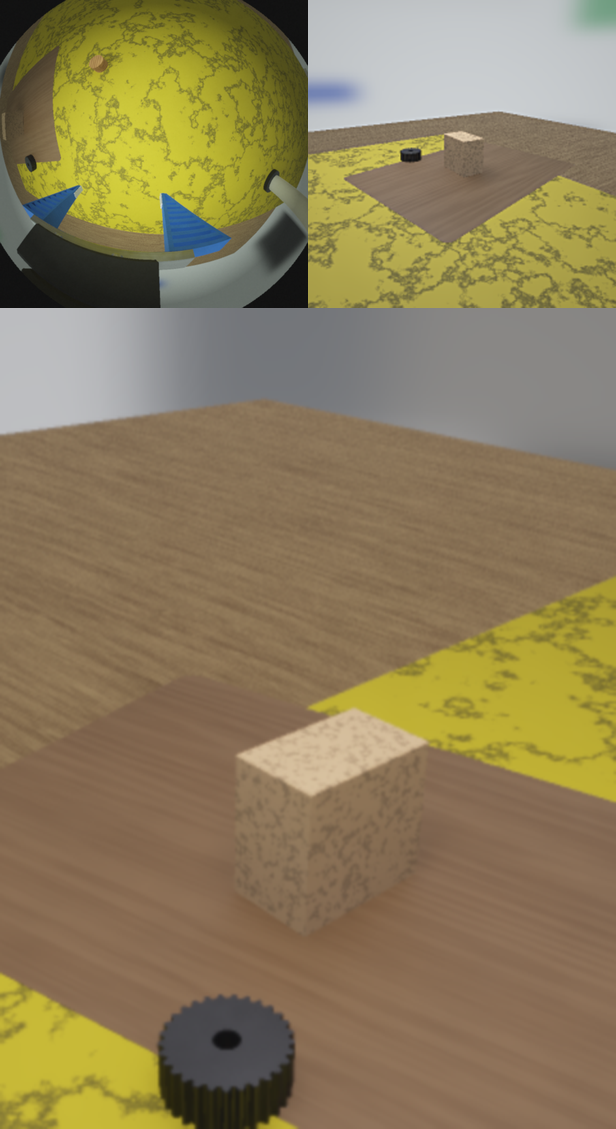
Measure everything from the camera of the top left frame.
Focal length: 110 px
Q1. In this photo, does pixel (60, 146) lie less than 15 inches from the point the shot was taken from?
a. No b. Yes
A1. b

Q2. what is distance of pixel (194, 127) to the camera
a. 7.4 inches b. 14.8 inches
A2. a

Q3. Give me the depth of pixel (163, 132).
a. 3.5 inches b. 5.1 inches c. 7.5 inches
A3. c

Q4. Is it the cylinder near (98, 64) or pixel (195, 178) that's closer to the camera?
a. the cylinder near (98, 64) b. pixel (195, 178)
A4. a

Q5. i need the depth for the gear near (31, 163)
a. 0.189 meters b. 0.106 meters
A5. a

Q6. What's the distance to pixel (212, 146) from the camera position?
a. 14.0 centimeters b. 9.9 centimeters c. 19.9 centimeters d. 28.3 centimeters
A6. c

